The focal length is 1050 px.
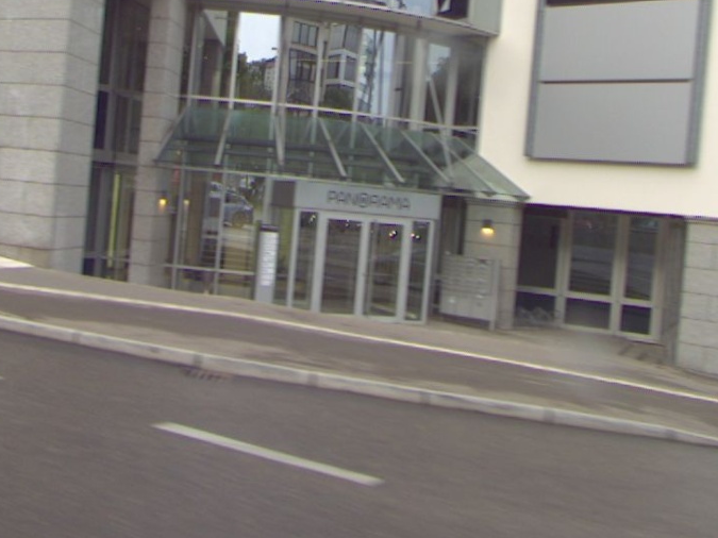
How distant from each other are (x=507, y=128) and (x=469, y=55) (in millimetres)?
2769

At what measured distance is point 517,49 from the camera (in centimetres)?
2329

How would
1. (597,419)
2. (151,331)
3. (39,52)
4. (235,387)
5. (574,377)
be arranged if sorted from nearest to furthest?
(235,387) < (597,419) < (151,331) < (574,377) < (39,52)

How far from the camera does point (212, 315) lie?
13073mm

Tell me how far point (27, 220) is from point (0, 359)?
23.5 feet

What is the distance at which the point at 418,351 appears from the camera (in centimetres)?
1302

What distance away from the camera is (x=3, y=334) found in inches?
385

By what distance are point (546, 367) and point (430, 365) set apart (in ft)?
9.03

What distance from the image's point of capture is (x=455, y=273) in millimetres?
23422

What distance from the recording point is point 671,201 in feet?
69.4

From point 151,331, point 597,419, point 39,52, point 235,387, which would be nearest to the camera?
point 235,387

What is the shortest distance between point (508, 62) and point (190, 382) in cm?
1603

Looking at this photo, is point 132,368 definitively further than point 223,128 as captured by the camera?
No

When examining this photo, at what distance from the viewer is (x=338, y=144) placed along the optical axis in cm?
2161

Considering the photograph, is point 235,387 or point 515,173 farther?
point 515,173

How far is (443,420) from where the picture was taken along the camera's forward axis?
30.4ft

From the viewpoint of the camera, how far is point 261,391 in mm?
9107

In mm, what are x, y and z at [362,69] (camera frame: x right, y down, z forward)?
(40, -4154, 22641)

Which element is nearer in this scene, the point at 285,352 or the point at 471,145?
the point at 285,352

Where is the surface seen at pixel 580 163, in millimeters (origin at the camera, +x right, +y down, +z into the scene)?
(4552, -2131, 22346)

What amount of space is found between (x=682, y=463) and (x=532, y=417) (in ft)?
4.66

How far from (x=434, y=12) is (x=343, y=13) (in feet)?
6.29

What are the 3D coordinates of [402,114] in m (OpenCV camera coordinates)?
(1.05, -3.74, 26.25)
